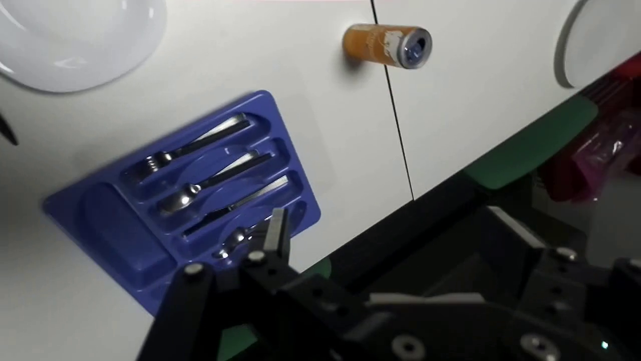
- What distance separates the spoon located at (178, 201) from the camera?
- Depth: 555mm.
- I'd like the distance from the camera to the tray located at (124, 225).
- Around 546mm.
- Roughly how far is the spot at (241, 175) from the knife located at (241, 203) in the actual scene?
- Roughly 58mm.
- Looking at this photo, what's the depth of the fork located at (161, 159)?
- It's about 518mm away.
- Compute the depth of the knife located at (241, 203) in camera coordinates.
- I'd say 623mm.
- Quick one: the spot at (148, 322) nearer the lens than the spot at (624, 142)?
- yep
- depth of the spot at (452, 91)
- 748mm or so.
- How far off is the spoon located at (178, 201) from the tray located at (124, 225)?
- Estimated: 90mm.
